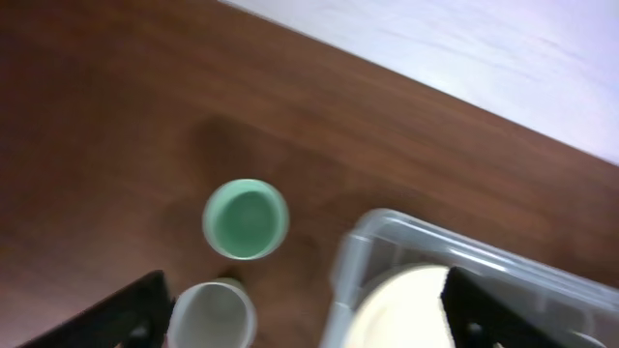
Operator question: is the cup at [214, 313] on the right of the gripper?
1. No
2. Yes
1. No
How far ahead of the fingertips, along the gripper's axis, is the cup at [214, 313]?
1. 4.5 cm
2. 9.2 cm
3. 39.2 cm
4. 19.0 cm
4. 19.0 cm
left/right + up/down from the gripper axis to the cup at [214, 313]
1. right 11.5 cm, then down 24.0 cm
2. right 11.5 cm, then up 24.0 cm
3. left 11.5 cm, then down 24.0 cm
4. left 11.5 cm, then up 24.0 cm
3. left 11.5 cm, then down 24.0 cm
